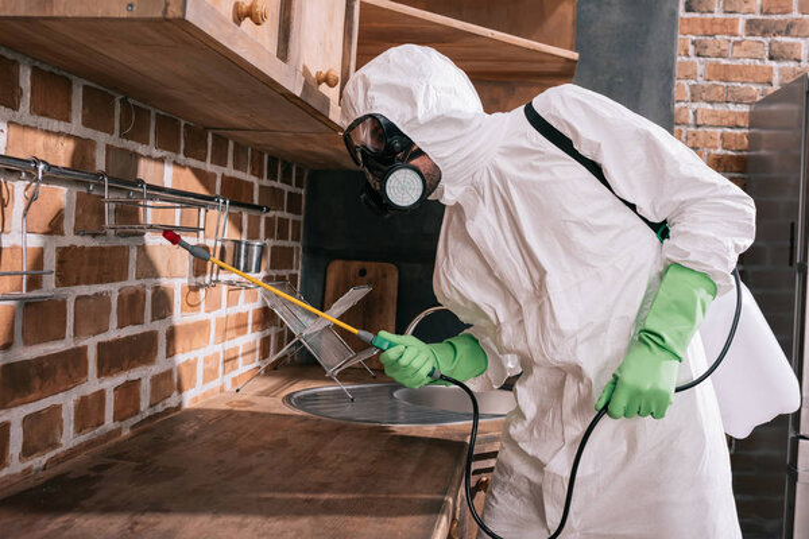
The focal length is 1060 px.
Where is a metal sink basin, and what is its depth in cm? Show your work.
Pixel: (397, 403)
Endpoints: (283, 400), (513, 406)
Size in the image = √((513 - 283)² + (406 - 400)²) = 230 px
Real size ≈ 56.2 cm
Depth = focal length × real size / size in the image = 1060 × 56.2 / 230 = 259.0 cm
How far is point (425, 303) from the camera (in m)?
3.116
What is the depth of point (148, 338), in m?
2.116
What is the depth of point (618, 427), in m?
1.897
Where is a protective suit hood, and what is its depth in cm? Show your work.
Pixel: (426, 109)
Endpoints: (371, 61), (486, 162)
Size in the image = √((486 - 371)² + (162 - 61)²) = 153 px
Real size ≈ 27.4 cm
Depth = focal length × real size / size in the image = 1060 × 27.4 / 153 = 189.8 cm
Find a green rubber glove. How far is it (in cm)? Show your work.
Pixel: (660, 346)
Endpoints: (623, 417), (697, 271)
Size in the image = √((697 - 623)² + (417 - 271)²) = 164 px
Real size ≈ 27.9 cm
Depth = focal length × real size / size in the image = 1060 × 27.9 / 164 = 180.3 cm
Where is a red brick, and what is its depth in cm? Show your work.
Pixel: (50, 147)
Endpoints: (8, 136), (95, 158)
Size in the image = √((95 - 8)² + (158 - 136)²) = 90 px
Real size ≈ 14.8 cm
Depth = focal length × real size / size in the image = 1060 × 14.8 / 90 = 174.3 cm
